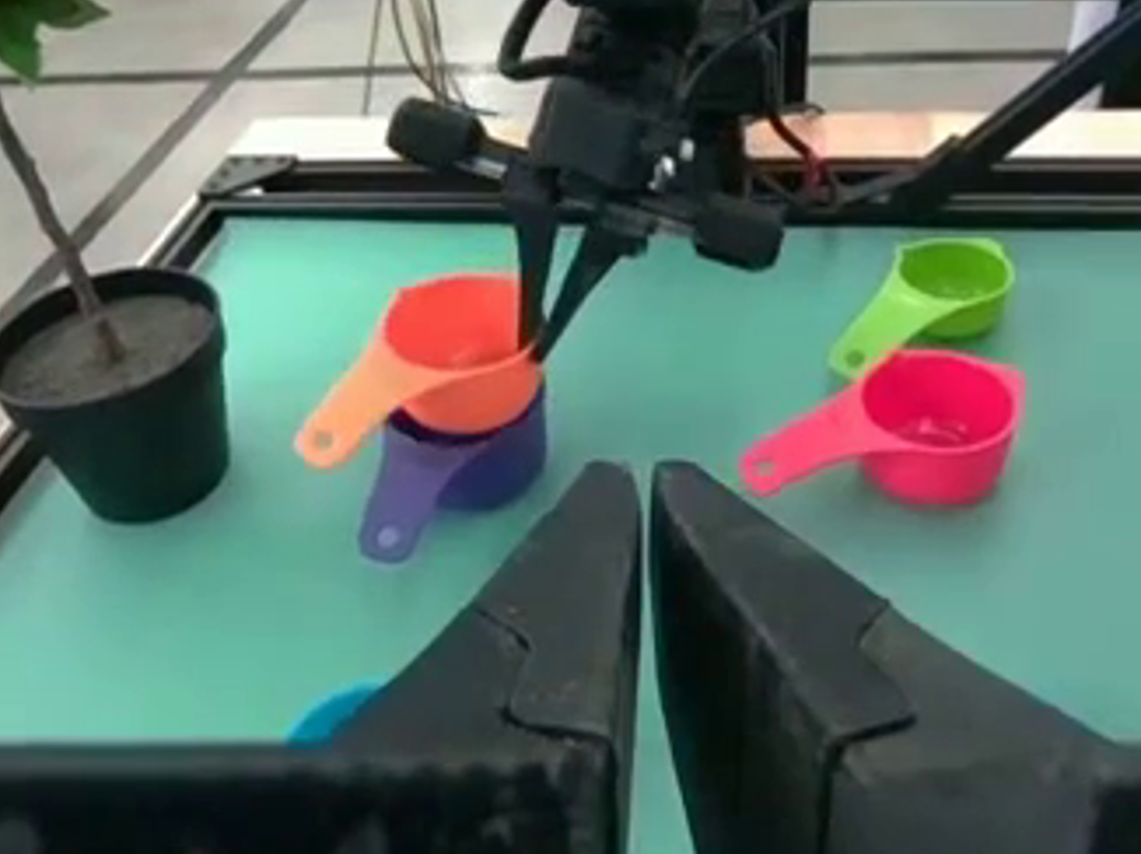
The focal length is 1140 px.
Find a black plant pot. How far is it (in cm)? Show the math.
Pixel: (134, 442)
Edge pixels: (0, 404), (223, 391)
Span in the image = √((223 - 0)² + (404 - 391)²) = 223 px
Real span ≈ 10.6 cm
Distance = focal length · real span / span in the image = 1140 · 10.6 / 223 = 54.2 cm
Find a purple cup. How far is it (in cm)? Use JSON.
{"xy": [446, 474], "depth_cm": 54.0}
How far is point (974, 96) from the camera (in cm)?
257.5
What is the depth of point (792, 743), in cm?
6.3
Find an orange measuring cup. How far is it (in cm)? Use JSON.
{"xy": [446, 369], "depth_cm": 56.9}
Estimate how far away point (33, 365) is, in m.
0.579
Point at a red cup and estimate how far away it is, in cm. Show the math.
Pixel: (922, 421)
Edge pixels: (876, 485), (884, 363)
Span in the image = √((884 - 876)² + (485 - 363)²) = 122 px
Real span ≈ 6.3 cm
Distance = focal length · real span / span in the image = 1140 · 6.3 / 122 = 58.9 cm
